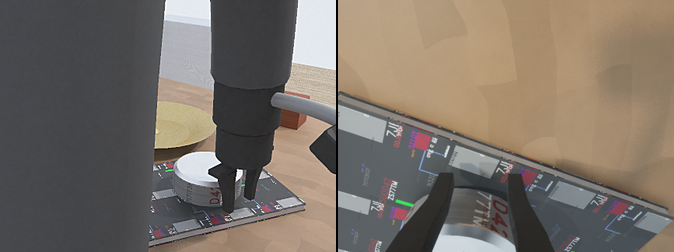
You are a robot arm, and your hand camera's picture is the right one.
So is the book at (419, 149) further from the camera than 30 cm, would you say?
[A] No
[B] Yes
A

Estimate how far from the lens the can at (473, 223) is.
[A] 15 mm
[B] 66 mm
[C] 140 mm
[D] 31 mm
C

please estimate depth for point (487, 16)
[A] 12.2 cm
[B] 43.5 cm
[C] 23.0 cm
A

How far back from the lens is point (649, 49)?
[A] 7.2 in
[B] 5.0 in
B

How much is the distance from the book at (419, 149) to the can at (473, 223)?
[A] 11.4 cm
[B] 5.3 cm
B

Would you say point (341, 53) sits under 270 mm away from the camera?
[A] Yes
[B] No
A

